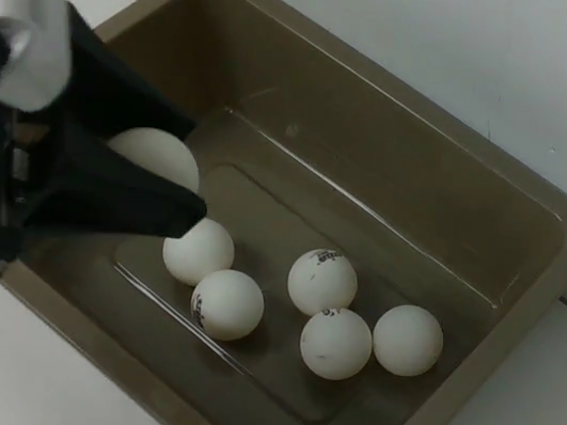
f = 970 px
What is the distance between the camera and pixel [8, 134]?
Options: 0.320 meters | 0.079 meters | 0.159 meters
0.320 meters

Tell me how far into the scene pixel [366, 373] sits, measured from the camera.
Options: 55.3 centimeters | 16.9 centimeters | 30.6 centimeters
55.3 centimeters

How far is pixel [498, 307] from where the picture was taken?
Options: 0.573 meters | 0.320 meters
0.573 meters

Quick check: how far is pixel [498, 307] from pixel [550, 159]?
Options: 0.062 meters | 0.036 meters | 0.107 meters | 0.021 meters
0.107 meters

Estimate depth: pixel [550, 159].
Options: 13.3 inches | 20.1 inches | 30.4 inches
20.1 inches

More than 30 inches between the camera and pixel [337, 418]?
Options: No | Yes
No

